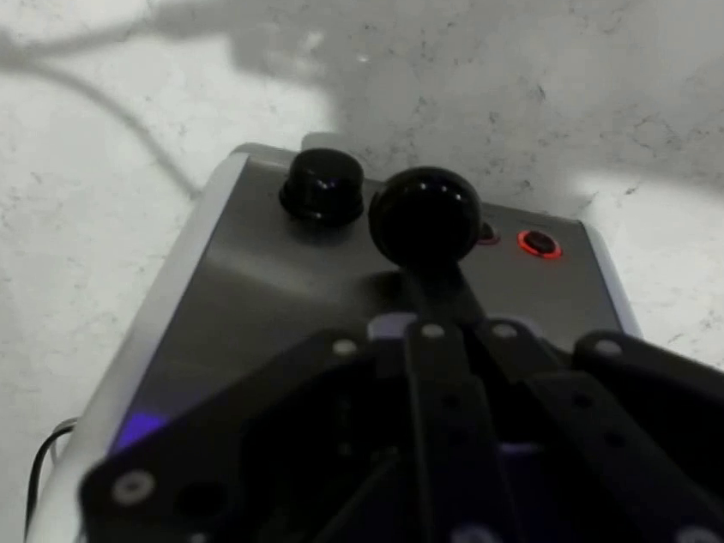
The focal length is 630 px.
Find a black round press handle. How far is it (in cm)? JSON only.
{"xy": [426, 207], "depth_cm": 17.8}
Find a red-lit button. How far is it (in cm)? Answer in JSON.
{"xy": [537, 244], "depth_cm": 21.9}
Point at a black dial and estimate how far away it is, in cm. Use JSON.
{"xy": [320, 194], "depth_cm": 20.8}
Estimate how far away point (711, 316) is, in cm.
28.7
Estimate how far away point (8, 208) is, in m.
0.30
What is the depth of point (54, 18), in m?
0.25
